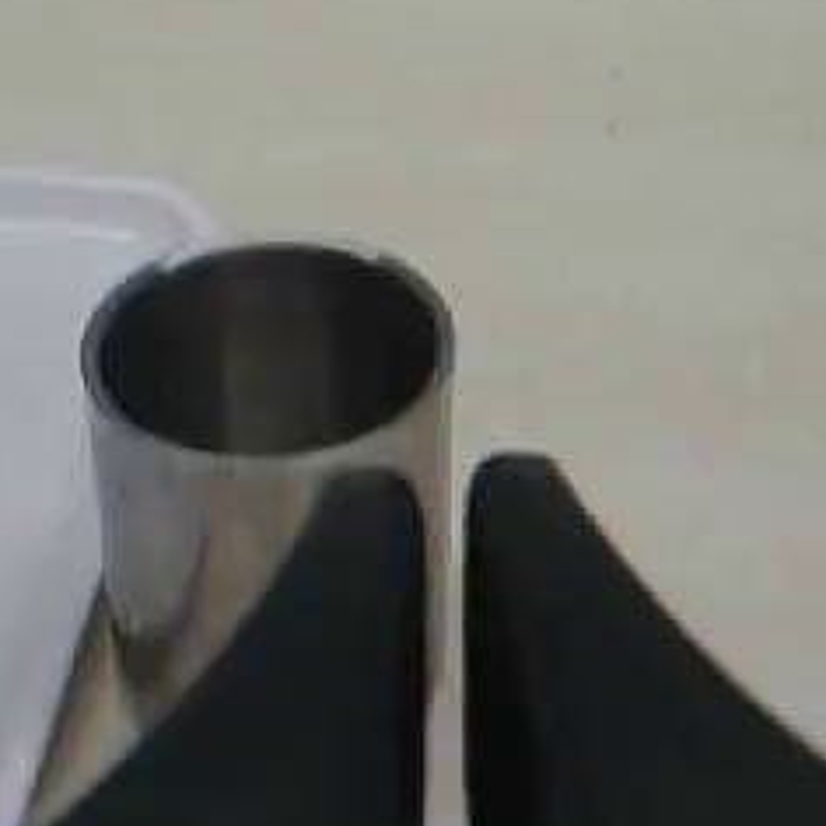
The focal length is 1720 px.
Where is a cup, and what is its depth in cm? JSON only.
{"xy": [250, 369], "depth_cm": 37.2}
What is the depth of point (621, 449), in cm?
41.4
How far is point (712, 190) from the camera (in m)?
0.509
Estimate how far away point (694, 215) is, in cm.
49.8
